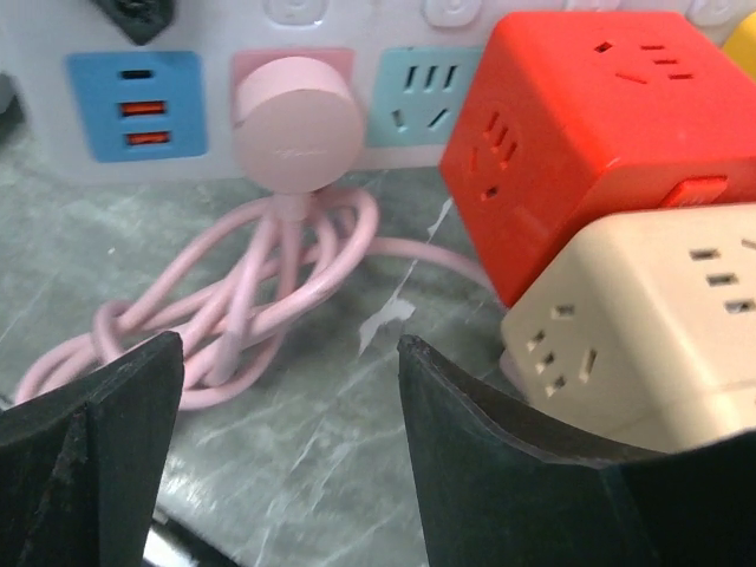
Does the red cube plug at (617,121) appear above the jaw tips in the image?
yes
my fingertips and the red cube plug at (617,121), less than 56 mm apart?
no
